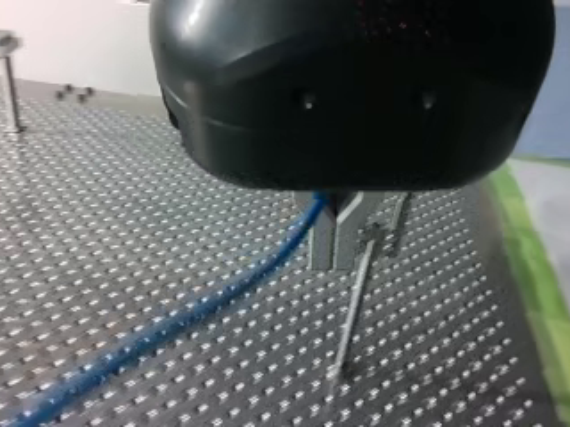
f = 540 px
Quick one: depth of the post seen at (351, 312)? Measure in cm. Digits only. 35.0
pixel (31, 369) further from lens than pixel (116, 52)
Reply YES or NO. NO
How far do you reckon the post seen at (351, 312) is from pixel (232, 408)? Measure in cm. Digits only. 9.8
Please estimate how far pixel (36, 210) lies from pixel (31, 369). Measure in cm. Digits only. 19.6
How far away from the viewer does pixel (65, 48) sit? Measure in cm. Digits only. 105.9
Which is farther from the spot the photo was taken from, pixel (565, 152) or pixel (232, 408)? pixel (565, 152)
Distance of pixel (36, 210) from the lens? Measure in cm. Digits only. 50.5
how far is it pixel (65, 48) to pixel (565, 152)
Measure in cm. Digits only. 90.2
